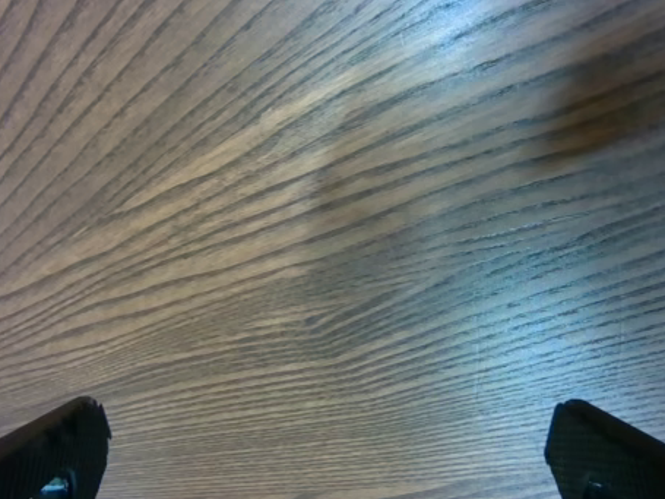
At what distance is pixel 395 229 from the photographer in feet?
0.512

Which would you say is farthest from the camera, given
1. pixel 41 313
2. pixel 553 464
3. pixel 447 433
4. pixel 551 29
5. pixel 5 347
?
pixel 5 347

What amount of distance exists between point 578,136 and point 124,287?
0.191 meters

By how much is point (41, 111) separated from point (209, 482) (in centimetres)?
20.6

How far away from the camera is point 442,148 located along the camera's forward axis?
5.48 inches

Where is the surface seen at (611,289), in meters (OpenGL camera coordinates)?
(0.082, -0.012, -0.140)

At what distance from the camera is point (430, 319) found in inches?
6.56

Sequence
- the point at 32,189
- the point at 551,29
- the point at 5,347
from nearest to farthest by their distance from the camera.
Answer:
the point at 551,29 → the point at 32,189 → the point at 5,347

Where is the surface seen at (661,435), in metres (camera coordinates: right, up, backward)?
(0.108, -0.061, -0.155)

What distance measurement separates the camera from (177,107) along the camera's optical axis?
6.49 inches

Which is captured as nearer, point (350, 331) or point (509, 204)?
point (509, 204)

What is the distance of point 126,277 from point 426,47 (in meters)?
0.161

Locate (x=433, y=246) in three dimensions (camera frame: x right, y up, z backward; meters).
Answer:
(0.033, 0.001, -0.154)

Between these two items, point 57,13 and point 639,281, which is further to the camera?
point 57,13

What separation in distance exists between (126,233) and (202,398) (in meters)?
0.089

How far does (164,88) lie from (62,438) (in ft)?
0.402

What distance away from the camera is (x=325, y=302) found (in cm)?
17.9

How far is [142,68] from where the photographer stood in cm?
16.3

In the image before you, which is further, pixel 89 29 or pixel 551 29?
pixel 89 29

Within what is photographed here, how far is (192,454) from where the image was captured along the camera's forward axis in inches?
10.15

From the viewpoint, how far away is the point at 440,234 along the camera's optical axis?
151 millimetres

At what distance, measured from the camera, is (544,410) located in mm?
166

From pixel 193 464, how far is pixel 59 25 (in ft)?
0.730
